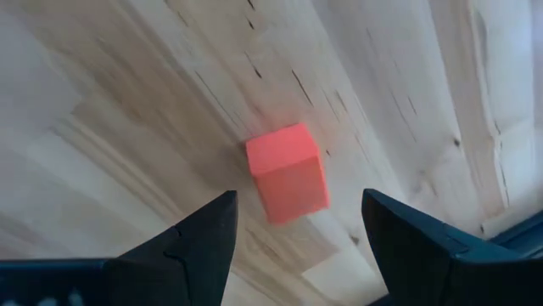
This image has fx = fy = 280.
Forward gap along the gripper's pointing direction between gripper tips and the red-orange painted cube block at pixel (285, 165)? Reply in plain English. Along the tool axis, the red-orange painted cube block at pixel (285, 165) sits beyond the tool tip by 0.011 metres.
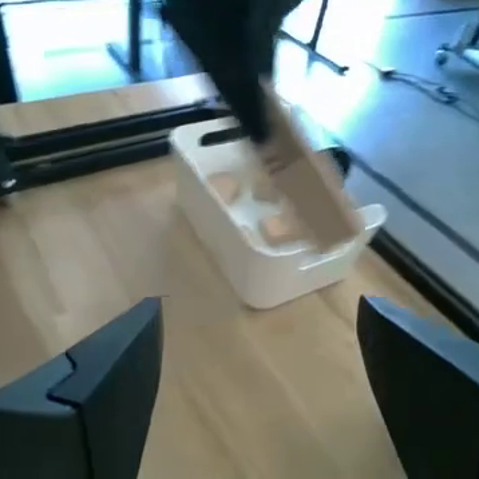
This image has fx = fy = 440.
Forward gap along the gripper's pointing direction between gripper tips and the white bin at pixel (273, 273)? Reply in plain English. Along the tool axis, the white bin at pixel (273, 273) sits beyond the tool tip by 0.226 metres.
